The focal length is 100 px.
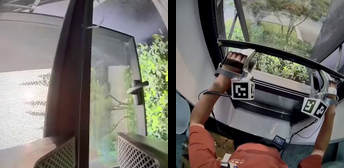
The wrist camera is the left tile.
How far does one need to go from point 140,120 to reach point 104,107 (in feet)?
0.571

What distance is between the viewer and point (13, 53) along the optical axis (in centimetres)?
40.6

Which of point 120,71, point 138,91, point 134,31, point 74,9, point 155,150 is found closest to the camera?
point 155,150

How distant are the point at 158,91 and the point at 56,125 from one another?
567 mm

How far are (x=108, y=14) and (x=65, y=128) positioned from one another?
1.924 feet

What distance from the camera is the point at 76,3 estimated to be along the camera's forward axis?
155 mm

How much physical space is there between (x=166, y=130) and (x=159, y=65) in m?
0.333

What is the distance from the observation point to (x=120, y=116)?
0.434m

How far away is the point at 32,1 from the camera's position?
38.9 cm

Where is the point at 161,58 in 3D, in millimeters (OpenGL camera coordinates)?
(397, 135, -450)

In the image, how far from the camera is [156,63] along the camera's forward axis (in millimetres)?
493

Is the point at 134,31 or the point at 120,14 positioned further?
the point at 134,31

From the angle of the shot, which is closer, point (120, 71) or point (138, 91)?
point (138, 91)

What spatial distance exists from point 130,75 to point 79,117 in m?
0.476

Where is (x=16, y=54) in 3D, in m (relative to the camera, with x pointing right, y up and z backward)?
(-0.287, 0.120, -0.408)

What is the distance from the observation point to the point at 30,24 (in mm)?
469

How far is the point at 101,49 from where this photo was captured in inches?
20.29

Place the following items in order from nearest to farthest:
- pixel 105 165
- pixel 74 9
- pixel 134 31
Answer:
1. pixel 74 9
2. pixel 105 165
3. pixel 134 31

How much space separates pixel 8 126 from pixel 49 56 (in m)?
0.308

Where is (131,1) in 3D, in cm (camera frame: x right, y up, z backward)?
(21.8, 40.3, -39.9)

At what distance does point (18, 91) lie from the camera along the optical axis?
0.366m

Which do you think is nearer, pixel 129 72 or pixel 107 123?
pixel 107 123

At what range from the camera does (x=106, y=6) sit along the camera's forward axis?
438 millimetres
